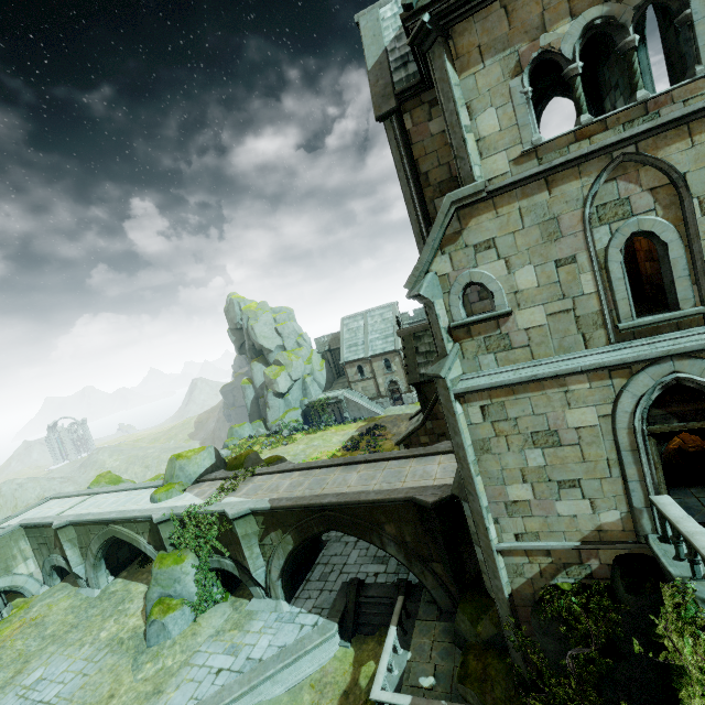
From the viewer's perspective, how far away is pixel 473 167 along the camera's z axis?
8195 millimetres

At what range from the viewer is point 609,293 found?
7969 mm

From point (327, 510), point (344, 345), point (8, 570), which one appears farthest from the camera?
point (344, 345)

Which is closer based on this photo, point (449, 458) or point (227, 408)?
point (449, 458)

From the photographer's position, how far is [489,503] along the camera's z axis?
31.4 ft

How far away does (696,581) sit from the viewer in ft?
21.8

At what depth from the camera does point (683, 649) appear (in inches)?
266

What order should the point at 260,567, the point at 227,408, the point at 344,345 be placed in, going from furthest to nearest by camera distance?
the point at 227,408, the point at 344,345, the point at 260,567

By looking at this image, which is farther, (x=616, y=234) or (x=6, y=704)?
(x=6, y=704)

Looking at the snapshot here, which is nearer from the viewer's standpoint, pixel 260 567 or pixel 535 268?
pixel 535 268

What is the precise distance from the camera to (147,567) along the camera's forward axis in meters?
23.1

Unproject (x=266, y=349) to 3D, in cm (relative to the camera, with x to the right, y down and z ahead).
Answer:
(-1299, -41, 5297)

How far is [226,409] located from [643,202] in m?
75.1

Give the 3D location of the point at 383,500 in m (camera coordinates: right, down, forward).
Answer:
(1.20, 5.64, 13.43)

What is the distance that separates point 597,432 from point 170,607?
19.3 metres

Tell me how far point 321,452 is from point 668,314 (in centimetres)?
3310

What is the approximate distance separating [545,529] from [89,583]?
2716 cm

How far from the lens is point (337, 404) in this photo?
157ft

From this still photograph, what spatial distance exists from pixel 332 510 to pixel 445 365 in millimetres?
8891

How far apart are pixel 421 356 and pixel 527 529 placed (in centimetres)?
1261

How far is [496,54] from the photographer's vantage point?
7.79m

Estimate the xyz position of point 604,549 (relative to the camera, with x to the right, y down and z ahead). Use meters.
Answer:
(6.25, 4.89, 8.76)

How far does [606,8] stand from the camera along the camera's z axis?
6.97 meters
